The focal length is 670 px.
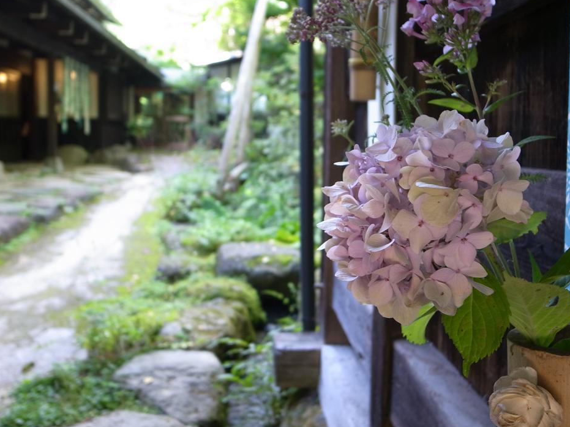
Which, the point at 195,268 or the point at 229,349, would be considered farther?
the point at 195,268

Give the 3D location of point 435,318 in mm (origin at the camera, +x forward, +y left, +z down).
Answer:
(2294, -521, 363)

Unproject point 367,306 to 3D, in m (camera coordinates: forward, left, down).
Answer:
(3.09, -0.39, 0.43)

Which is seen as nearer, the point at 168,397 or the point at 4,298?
the point at 168,397

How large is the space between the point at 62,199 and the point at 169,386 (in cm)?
731

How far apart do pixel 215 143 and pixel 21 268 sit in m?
13.3

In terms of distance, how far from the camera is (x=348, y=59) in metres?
4.02

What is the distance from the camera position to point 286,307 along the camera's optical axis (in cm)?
729

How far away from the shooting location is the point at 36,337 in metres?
5.60

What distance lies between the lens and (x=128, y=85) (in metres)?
25.0

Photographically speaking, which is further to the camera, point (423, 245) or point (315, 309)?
point (315, 309)

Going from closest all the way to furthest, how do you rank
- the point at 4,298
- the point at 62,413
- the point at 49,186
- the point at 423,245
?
the point at 423,245 → the point at 62,413 → the point at 4,298 → the point at 49,186

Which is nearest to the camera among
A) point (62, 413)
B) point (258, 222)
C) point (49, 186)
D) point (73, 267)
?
point (62, 413)

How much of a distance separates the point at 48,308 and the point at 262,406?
2.78 metres

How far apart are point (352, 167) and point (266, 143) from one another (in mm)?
12320

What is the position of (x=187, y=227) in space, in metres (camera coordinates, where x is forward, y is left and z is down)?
(10.27, 1.51, 0.21)

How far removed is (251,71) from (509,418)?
40.8 feet

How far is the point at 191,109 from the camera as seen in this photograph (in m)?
27.1

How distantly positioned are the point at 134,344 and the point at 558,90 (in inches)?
163

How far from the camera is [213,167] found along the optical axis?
1462 cm

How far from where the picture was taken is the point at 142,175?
53.2 ft

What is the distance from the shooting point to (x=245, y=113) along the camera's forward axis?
13106 mm

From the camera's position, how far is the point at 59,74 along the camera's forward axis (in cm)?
1804
